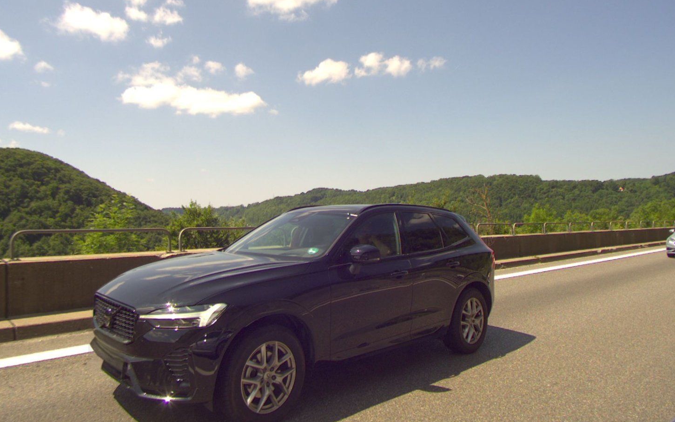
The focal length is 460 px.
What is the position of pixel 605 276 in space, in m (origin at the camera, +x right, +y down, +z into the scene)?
(6.59, 1.57, 12.15)

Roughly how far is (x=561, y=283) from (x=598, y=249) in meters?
10.3

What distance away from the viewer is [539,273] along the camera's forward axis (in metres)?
12.6

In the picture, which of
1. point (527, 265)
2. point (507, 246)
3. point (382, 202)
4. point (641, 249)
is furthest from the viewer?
point (641, 249)

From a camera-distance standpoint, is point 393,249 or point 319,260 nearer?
point 319,260

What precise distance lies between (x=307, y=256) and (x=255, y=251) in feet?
2.25

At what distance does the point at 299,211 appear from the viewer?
5.32m

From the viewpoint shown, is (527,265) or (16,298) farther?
(527,265)

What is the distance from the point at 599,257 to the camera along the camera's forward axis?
57.3 ft

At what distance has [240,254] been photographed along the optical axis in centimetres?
417

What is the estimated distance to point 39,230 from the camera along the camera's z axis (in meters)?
6.16

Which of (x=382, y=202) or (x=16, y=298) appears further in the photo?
(x=16, y=298)

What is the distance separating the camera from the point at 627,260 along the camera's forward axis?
16.9 meters

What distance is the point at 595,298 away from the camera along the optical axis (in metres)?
8.92

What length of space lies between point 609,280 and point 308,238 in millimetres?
8808

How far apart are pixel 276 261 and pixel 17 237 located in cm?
442

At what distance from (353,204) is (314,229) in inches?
29.8

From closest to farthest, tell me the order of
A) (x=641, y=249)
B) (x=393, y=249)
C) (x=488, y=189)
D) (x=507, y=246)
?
(x=393, y=249)
(x=507, y=246)
(x=641, y=249)
(x=488, y=189)

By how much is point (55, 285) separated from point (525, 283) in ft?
30.6

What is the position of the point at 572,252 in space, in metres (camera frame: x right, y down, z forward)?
(8.42, 1.44, 17.59)

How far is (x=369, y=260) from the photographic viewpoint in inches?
159

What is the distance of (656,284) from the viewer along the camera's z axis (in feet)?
35.9

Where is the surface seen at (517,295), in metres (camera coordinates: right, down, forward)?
(3.34, 1.53, 9.02)
